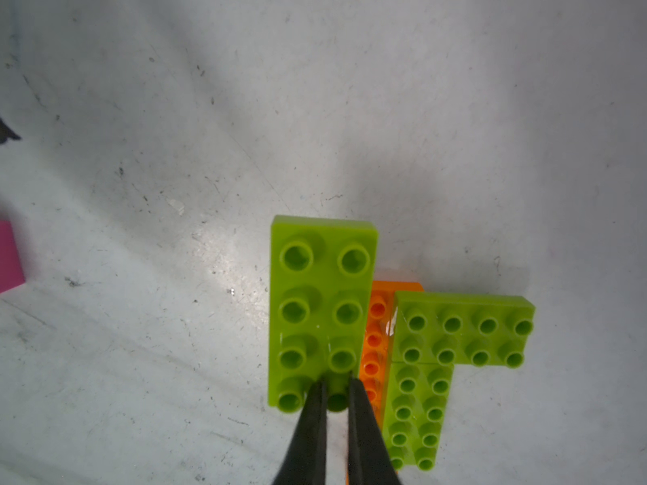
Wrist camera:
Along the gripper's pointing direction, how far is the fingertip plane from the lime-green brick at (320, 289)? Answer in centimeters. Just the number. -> 0.9
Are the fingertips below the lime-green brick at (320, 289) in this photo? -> yes
